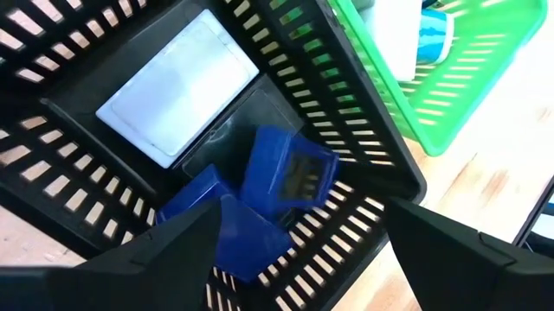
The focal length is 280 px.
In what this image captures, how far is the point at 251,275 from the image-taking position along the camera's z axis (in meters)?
0.14

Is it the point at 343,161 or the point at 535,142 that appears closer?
the point at 343,161

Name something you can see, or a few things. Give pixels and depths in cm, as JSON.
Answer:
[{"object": "white card", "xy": [177, 86], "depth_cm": 11.6}]

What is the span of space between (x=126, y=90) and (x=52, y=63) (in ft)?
0.09

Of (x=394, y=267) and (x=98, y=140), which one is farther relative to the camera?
(x=394, y=267)

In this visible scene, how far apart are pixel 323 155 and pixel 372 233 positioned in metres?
0.04

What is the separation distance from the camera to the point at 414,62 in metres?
0.14

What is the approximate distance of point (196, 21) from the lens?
4.55 inches

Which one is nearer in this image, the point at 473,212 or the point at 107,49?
the point at 107,49

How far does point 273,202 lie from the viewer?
0.406ft

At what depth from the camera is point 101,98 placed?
0.12m

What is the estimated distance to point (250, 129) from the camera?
5.60 inches

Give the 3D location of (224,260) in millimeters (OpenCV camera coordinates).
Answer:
(-25, 46, 126)

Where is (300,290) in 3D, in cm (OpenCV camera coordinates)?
(1.0, 6.3, 13.2)

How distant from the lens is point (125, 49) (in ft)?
0.39

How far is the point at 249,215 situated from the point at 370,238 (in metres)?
0.06

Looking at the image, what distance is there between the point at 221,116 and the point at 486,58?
0.15 m

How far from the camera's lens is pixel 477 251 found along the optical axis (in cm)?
6.4
